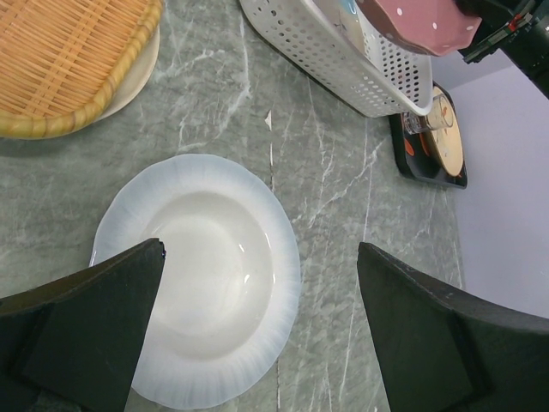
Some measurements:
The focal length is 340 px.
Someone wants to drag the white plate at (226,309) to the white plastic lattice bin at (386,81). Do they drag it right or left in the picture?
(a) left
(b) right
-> b
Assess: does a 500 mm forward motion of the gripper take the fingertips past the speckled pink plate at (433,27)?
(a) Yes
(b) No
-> a
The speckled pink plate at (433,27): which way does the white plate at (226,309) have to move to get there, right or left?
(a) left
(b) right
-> b
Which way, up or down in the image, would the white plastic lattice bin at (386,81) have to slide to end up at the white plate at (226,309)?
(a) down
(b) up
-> a
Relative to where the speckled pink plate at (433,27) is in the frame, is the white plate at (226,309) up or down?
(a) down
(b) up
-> a
